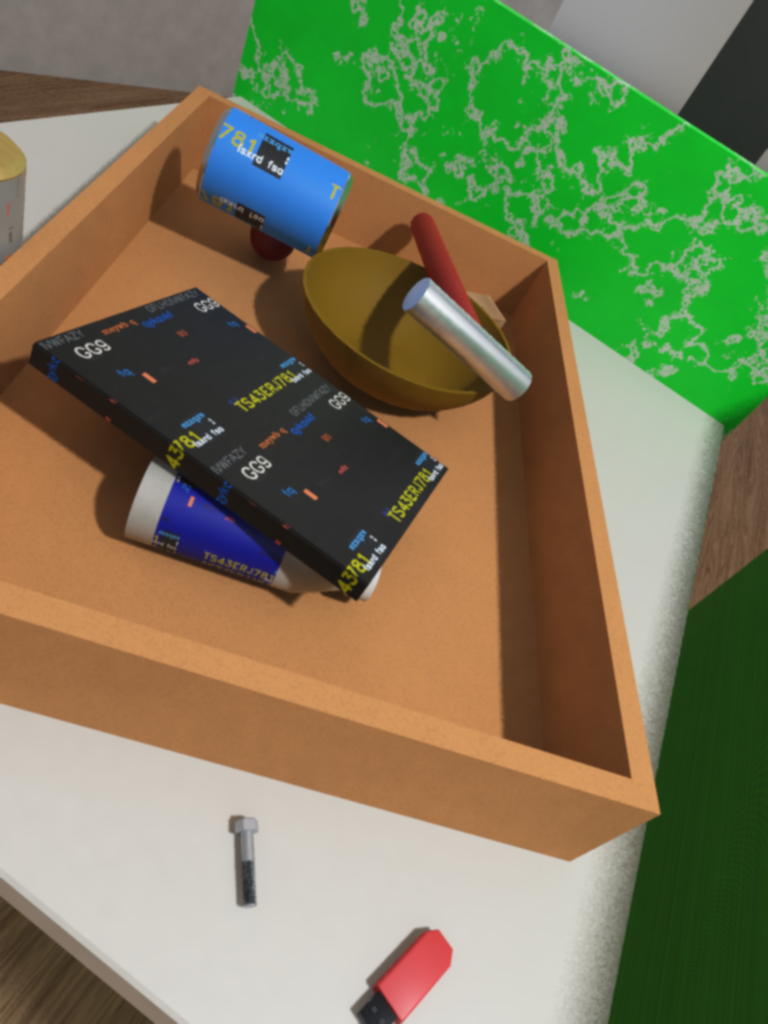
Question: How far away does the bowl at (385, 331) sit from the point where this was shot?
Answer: About 64.6 centimetres.

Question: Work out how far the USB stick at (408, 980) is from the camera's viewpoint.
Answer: About 30.3 centimetres.

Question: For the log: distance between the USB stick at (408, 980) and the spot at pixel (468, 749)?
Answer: About 10.1 centimetres.

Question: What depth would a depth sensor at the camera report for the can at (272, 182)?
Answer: About 54.0 centimetres.

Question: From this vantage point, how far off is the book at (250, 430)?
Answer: About 40.2 centimetres.

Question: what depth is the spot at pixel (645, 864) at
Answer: About 69.5 centimetres.

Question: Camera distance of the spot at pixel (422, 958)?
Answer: About 31.1 centimetres.

